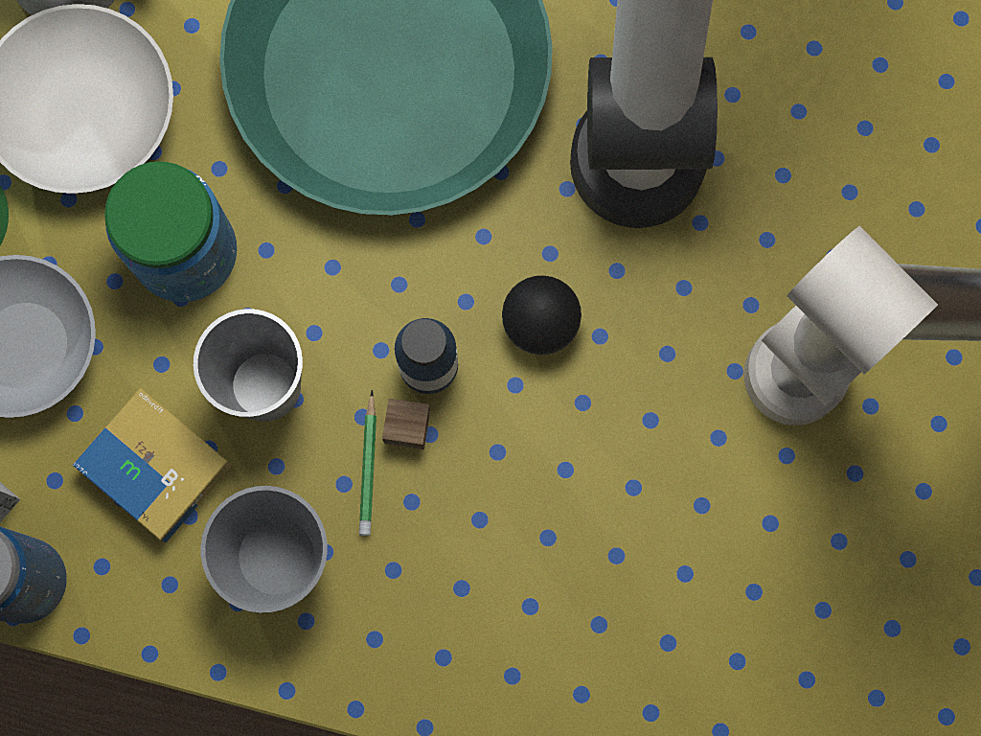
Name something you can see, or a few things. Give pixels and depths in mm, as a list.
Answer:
- pencil [368, 469]: 1389 mm
- cup [249, 365]: 1405 mm

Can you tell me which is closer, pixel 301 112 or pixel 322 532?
pixel 322 532

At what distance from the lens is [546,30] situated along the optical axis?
55.27 inches

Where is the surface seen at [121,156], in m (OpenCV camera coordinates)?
(-0.271, -0.155, 1.426)

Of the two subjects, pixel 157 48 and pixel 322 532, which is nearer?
pixel 322 532

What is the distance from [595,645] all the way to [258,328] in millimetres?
326

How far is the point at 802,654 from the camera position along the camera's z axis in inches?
54.11

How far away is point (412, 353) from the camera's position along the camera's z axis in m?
1.312

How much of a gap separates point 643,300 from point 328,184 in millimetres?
245

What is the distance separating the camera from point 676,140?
1279mm

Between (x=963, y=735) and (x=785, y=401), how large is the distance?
0.872ft

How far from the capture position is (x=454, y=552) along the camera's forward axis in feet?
4.550

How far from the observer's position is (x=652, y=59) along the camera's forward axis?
1.205 m

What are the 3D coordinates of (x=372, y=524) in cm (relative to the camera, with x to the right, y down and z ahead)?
(-8.5, 11.2, 139.0)

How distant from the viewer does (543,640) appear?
1.376 metres

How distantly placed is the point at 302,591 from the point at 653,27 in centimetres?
44.4

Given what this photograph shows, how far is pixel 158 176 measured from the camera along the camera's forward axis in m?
1.311
